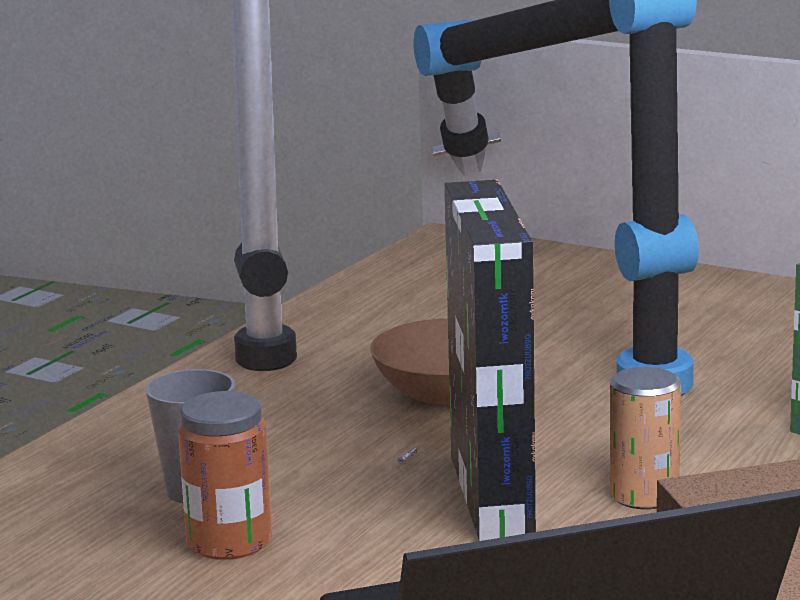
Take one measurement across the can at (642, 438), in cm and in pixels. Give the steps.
Physical size: about 6.4 cm
Endpoints: (610, 438), (679, 438)
Size in pixels = 679 - 610 = 69 px
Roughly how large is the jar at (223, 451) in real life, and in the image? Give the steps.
Physical size: about 15.1 cm
Endpoints: (219, 391), (231, 558)
Size in pixels = sqrt((231 - 219)^2 + (558 - 391)^2) = 167 px
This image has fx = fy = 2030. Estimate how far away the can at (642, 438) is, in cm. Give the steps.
Distance from the camera = focal length * physical size / size in pixels = 2030 * 6.4 / 69 = 188.3 cm
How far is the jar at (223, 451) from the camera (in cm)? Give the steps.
Distance from the camera = focal length * physical size / size in pixels = 2030 * 15.1 / 167 = 183.6 cm
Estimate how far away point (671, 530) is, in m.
1.492
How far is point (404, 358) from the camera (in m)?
2.234
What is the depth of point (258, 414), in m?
1.820
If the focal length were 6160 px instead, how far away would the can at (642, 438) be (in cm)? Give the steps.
Distance from the camera = focal length * physical size / size in pixels = 6160 * 6.4 / 69 = 571.4 cm
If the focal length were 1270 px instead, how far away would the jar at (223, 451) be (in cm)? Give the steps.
Distance from the camera = focal length * physical size / size in pixels = 1270 * 15.1 / 167 = 114.8 cm
